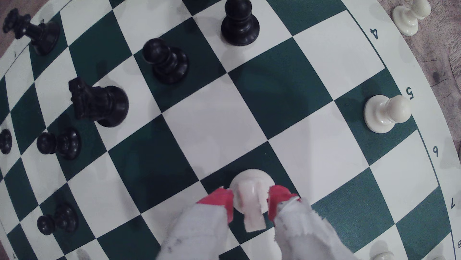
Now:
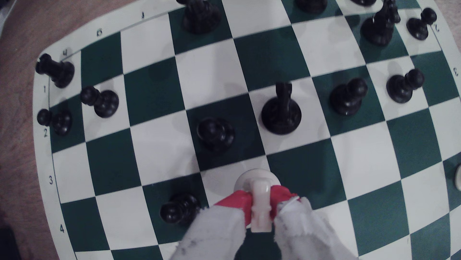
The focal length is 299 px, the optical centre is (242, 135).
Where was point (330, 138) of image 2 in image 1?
[162, 114]
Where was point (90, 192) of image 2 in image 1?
[15, 219]
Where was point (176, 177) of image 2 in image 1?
[53, 191]
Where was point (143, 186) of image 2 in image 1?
[39, 204]
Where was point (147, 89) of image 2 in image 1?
[24, 120]
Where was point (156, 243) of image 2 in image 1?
[61, 253]
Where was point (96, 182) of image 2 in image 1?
[15, 209]
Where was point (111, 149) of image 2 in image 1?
[16, 178]
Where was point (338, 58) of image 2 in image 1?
[161, 25]
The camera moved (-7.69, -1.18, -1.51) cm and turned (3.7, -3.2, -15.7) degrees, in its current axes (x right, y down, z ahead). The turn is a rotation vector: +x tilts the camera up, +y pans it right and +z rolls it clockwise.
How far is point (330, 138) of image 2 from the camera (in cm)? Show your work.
Match in image 1: (162, 114)
Lens distortion: small
With the camera's turn undone = (162, 114) rotated by (-3.7, 3.2, 15.7) degrees = (186, 115)
Disparity in x = 186 − 330 = -144 px
Pixels from centre = 186 − 242 = -56 px
Depth = (focal length × move right − pixels from centre × move ahead) / disparity = (299 × (-7.69) − (-56) × (-1.51)) / (-144) = (-2299.31 − 84.56) / (-144) = -2383.87 / (-144) = 16.6 cm
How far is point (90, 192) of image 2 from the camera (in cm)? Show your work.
Match in image 1: (15, 219)
Lens distortion: too large to triangulate
Depth by eye ≈ 16.7 cm
